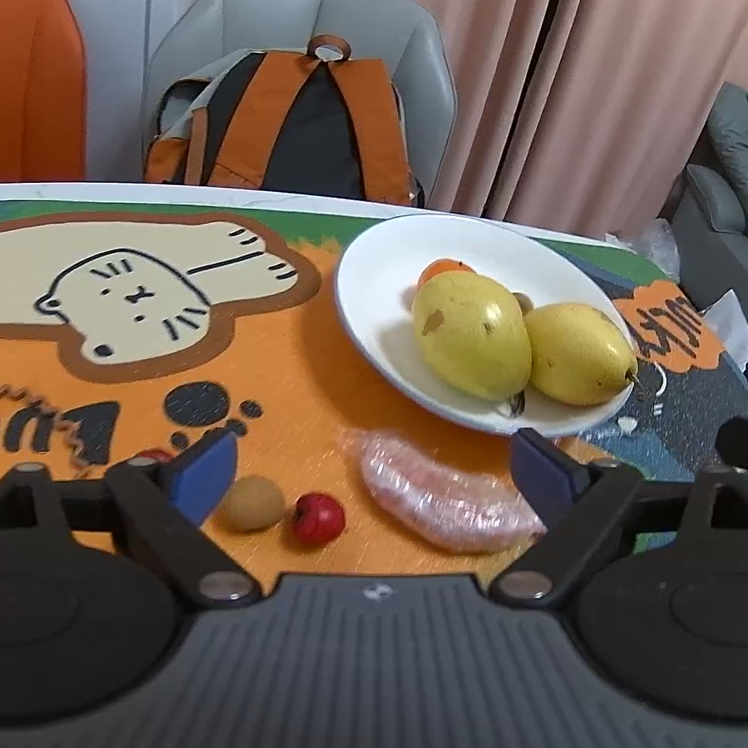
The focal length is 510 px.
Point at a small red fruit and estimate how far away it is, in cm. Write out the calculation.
Location: (317, 516)
Edge pixels: (291, 519), (346, 519)
Apparent span = 346 - 291 = 55 px
Physical span ≈ 2.4 cm
Distance from the camera = focal length * physical span / apparent span = 510 * 2.4 / 55 = 22.3 cm
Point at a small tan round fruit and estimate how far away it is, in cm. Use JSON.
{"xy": [251, 502], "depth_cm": 21.0}
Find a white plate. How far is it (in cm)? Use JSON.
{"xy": [381, 269], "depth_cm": 34.5}
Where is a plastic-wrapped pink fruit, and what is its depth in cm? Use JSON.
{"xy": [442, 495], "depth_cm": 23.1}
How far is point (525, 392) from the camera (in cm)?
28.4
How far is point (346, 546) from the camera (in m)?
0.224
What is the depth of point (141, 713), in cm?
3.6
